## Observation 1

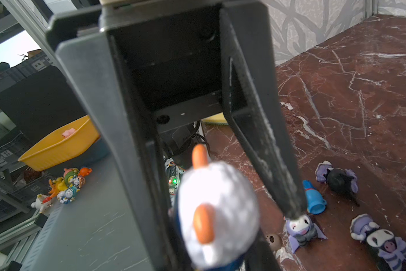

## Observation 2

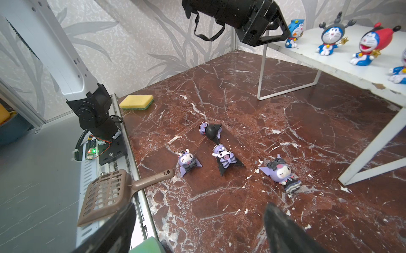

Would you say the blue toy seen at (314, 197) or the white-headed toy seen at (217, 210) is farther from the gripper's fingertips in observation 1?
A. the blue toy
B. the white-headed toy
A
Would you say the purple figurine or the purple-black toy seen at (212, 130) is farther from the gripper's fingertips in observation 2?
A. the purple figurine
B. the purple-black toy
B
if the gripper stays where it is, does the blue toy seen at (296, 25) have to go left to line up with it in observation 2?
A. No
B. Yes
B
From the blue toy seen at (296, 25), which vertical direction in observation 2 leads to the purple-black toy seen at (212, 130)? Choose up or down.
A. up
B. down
B
